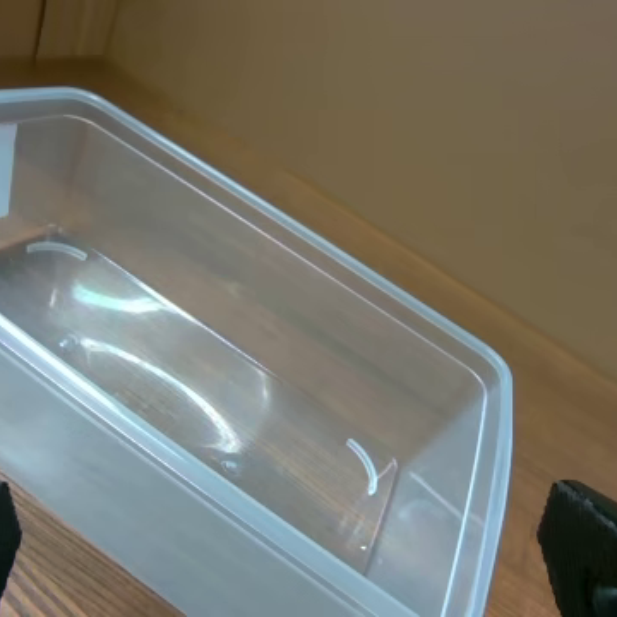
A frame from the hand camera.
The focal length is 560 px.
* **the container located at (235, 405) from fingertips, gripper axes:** left: 3.0 cm, then down: 13.0 cm, then forward: 21.0 cm
